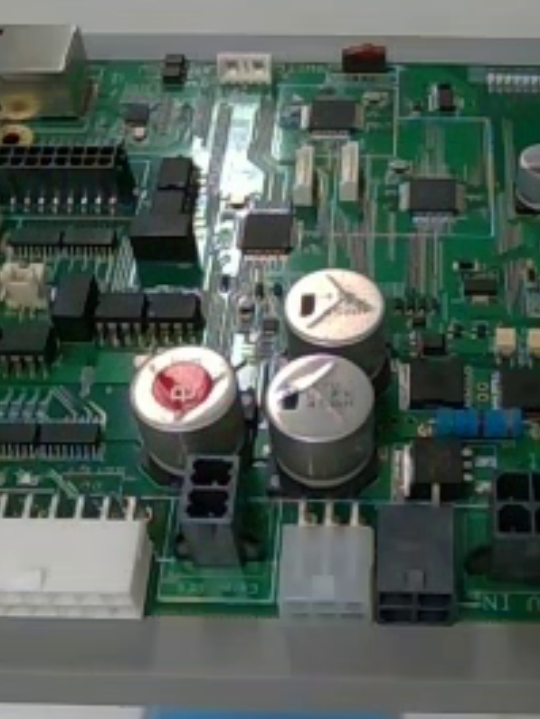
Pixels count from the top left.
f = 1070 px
depth offset the spot at pixel (397, 128) relative to the spot at pixel (335, 438) ... 7 cm
depth to the spot at pixel (454, 484) ... 18 cm
the spot at pixel (492, 337) depth value ... 20 cm
distance between the spot at pixel (424, 267) and the spot at pixel (397, 128) ... 4 cm
distance camera to the spot at pixel (17, 465) ... 19 cm
estimated depth of the spot at pixel (424, 267) ... 21 cm
